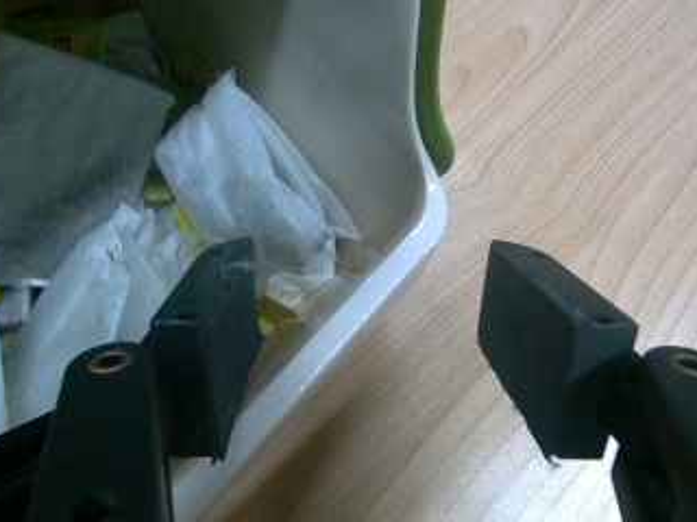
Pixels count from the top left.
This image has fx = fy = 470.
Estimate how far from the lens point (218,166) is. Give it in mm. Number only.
115

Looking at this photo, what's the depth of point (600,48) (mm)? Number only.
233

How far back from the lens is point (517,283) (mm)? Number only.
90

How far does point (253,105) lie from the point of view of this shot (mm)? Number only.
121

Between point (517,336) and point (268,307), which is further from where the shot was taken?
point (268,307)

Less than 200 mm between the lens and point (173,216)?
Yes.

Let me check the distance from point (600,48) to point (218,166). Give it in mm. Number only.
209

